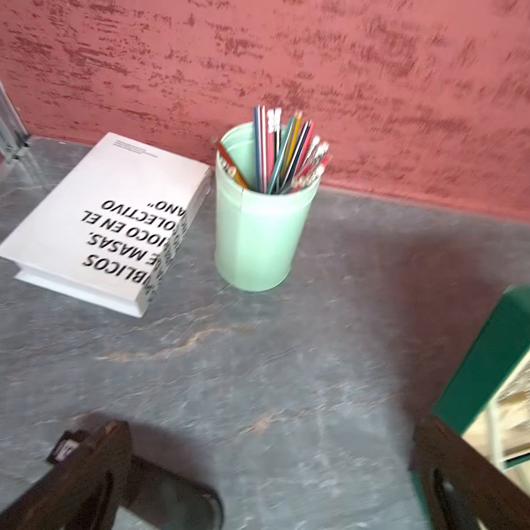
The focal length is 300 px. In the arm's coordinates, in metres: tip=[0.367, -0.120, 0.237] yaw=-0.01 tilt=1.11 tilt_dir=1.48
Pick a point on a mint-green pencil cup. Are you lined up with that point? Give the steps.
Mint-green pencil cup: pixel (259, 229)
Spot straight below the gripper: (235, 474)
Offset right in the picture: about 0.006 m
Offset up in the picture: about 0.181 m
Picture right, in the arm's axes = (cos(yaw), sin(yaw)) = (cos(-0.01), sin(-0.01)) = (1.000, -0.010)
Picture up, in the arm's axes = (-sin(yaw), cos(yaw)) = (0.010, 1.000)
Move = offset right * picture right + offset up * picture up = 0.006 * (1.000, -0.010) + 0.181 * (0.010, 1.000) = (0.008, 0.181) m
Target = tip + move = (0.367, -0.120) + (0.008, 0.181) = (0.375, 0.061) m
Length of the move = sqrt(0.008^2 + 0.181^2) = 0.181 m
Lined up (within 0.02 m)? 0.181 >= 0.02, so no
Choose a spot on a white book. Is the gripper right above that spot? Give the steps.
White book: pixel (108, 220)
Spot straight below the gripper: (235, 474)
Offset right in the picture: about -0.168 m
Offset up in the picture: about 0.234 m
Picture right, in the arm's axes = (cos(yaw), sin(yaw)) = (cos(-0.01), sin(-0.01)) = (1.000, -0.010)
Picture up, in the arm's axes = (-sin(yaw), cos(yaw)) = (0.010, 1.000)
Move = offset right * picture right + offset up * picture up = -0.168 * (1.000, -0.010) + 0.234 * (0.010, 1.000) = (-0.166, 0.236) m
Target = tip + move = (0.367, -0.120) + (-0.166, 0.236) = (0.201, 0.116) m
Length of the move = sqrt((-0.166)^2 + 0.236^2) = 0.289 m
Lined up (within 0.02 m)? 0.289 >= 0.02, so no
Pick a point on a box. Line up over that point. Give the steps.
Box: pixel (493, 349)
Spot straight below the gripper: (235, 474)
Offset right in the picture: about 0.153 m
Offset up in the picture: about 0.055 m
Picture right, in the arm's axes = (cos(yaw), sin(yaw)) = (cos(-0.01), sin(-0.01)) = (1.000, -0.010)
Picture up, in the arm's axes = (-sin(yaw), cos(yaw)) = (0.010, 1.000)
Move = offset right * picture right + offset up * picture up = 0.153 * (1.000, -0.010) + 0.055 * (0.010, 1.000) = (0.154, 0.053) m
Target = tip + move = (0.367, -0.120) + (0.154, 0.053) = (0.521, -0.067) m
Length of the move = sqrt(0.154^2 + 0.053^2) = 0.163 m
Lined up before the move (within 0.02 m)? 0.163 >= 0.02, so no
